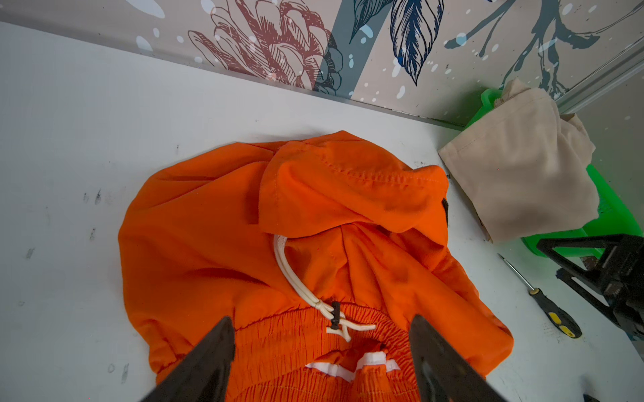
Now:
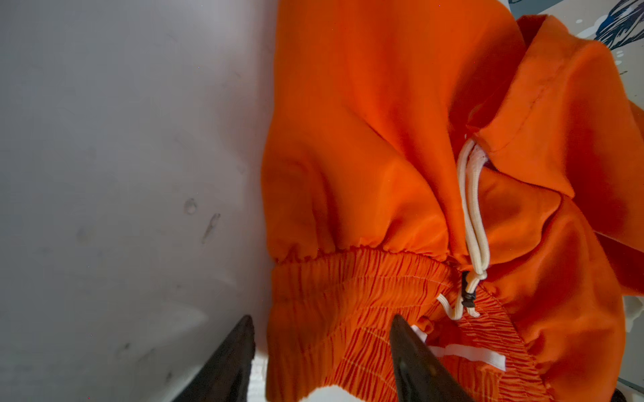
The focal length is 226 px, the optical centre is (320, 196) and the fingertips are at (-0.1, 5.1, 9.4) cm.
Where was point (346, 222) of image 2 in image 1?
[198, 329]
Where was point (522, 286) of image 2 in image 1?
[366, 289]
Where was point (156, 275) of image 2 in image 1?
out of view
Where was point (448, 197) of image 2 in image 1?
[265, 273]
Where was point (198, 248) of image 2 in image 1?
[119, 387]
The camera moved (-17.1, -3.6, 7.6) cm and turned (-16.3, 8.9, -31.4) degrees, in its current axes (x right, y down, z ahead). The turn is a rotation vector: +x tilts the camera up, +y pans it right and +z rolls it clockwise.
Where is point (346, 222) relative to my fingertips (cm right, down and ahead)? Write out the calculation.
Match in image 1: (198, 329)
Lens distortion: small
Corrected for the turn = (198, 329) rotated by (16.3, -8.9, 31.4) degrees = (123, 175)
Parallax in x = 123 - 346 = -223 px
Pixels from centre = 123 - 320 = -197 px
Depth = (focal length × move right - pixels from centre × move ahead) / parallax = (226 × (-17.1) - (-197) × 7.6) / (-223) = (-3864.6 - (-1497.2)) / (-223) = -2367.4 / (-223) = 10.6 cm
Right of the camera = (x - centre x) × depth / focal length = (346 - 320) × 10.6 / 226 = 1.2 cm
Down from the camera = (y - centre y) × depth / focal length = (222 - 196) × 10.6 / 226 = 1.2 cm
Offset = (right, down, depth) - fingertips = (1.2, 1.2, 10.6) - (-0.1, 5.1, 9.4) = (1.3, -3.9, 1.2) cm
If I closed now, would that point be between the fingertips? no
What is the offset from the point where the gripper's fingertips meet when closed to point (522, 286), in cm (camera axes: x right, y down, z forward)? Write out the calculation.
Match in image 1: (366, 289)
Lens distortion: small
Corrected for the turn = (366, 289) rotated by (16.3, -8.9, 31.4) degrees = (296, 223)
Parallax in x = 296 - 522 = -226 px
Pixels from centre = 296 - 320 = -24 px
Depth = (focal length × move right - pixels from centre × move ahead) / parallax = (226 × (-17.1) - (-24) × 7.6) / (-226) = (-3864.6 - (-182.4)) / (-226) = -3682.2 / (-226) = 16.3 cm
Right of the camera ≈ 14.6 cm
Down from the camera ≈ 6.2 cm
Offset = (right, down, depth) - fingertips = (14.6, 6.2, 16.3) - (-0.1, 5.1, 9.4) = (14.7, 1.1, 6.9) cm
If I closed now, would that point be between the fingertips? no
